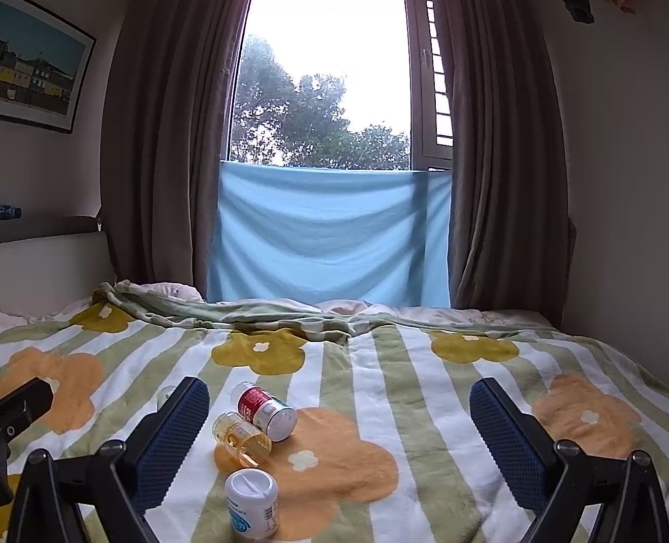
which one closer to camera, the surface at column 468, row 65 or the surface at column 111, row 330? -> the surface at column 111, row 330
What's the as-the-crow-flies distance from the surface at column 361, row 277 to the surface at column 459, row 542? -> about 1.168 meters
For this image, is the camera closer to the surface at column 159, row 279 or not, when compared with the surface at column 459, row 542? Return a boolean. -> false
